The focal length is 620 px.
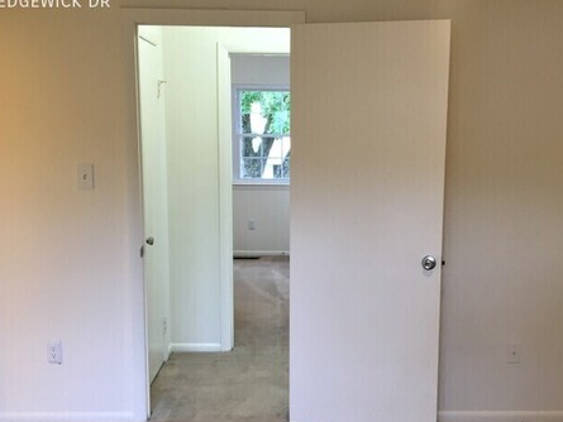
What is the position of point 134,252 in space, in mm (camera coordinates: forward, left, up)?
(3059, 706, -200)

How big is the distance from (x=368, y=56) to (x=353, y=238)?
0.82 meters

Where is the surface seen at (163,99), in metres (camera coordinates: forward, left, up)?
(3.95, 0.73, 0.69)

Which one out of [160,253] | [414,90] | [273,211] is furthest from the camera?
[273,211]

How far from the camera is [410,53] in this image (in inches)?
108

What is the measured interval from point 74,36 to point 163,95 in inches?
40.7

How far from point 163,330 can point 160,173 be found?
100cm

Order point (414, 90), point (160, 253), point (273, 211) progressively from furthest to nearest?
point (273, 211) → point (160, 253) → point (414, 90)

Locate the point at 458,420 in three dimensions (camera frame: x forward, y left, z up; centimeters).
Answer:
(307, -89, -105)

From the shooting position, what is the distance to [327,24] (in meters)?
2.80

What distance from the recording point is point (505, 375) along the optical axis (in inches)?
120

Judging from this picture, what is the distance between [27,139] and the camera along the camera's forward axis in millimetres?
3009

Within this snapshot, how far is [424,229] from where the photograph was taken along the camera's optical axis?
9.16 ft

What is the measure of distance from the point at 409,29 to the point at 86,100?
1.51 m

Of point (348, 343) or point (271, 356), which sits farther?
point (271, 356)

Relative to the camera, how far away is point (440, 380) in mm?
3074

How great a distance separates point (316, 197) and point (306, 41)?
0.71 meters

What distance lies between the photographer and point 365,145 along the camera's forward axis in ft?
9.24

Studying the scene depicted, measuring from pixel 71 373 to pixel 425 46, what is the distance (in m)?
2.30

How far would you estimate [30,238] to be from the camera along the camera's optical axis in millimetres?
3067

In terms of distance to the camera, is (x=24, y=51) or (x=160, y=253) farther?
(x=160, y=253)

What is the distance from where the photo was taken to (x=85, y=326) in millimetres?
3107
